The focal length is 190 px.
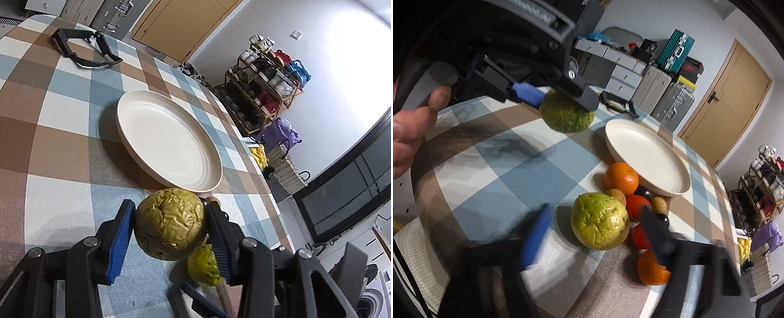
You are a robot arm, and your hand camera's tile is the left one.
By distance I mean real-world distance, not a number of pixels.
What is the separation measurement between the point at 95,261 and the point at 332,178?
257.0cm

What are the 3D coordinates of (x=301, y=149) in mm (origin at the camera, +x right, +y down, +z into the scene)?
(996, -76, 1625)

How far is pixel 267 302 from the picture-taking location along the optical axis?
0.050 m

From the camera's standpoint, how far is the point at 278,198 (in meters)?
1.282

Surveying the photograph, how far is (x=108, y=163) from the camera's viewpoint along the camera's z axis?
0.204 meters

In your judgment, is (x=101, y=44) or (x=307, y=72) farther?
(x=307, y=72)

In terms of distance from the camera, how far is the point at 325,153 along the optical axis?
58.32 inches

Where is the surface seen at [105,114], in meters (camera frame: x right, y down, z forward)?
(-0.125, -0.063, 0.246)

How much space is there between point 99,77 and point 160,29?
7.330ft

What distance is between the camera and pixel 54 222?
0.123m

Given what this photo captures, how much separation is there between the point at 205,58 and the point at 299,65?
54.45 inches

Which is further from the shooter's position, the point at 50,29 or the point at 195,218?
the point at 50,29

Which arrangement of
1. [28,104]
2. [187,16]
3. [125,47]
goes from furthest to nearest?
1. [187,16]
2. [125,47]
3. [28,104]

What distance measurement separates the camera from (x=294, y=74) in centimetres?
139.0

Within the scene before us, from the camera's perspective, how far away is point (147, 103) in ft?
1.031

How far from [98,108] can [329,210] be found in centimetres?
259.4

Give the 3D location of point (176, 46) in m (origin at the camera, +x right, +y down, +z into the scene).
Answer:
(-0.221, -1.520, 2.296)

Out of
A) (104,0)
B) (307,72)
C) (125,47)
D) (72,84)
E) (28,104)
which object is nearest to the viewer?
(28,104)

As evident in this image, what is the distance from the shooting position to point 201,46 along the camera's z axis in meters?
2.434

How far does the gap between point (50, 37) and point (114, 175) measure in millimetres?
322

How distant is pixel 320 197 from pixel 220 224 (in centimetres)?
253.2

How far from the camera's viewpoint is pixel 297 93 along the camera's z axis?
153.0 centimetres

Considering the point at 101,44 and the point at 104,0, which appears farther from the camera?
the point at 104,0
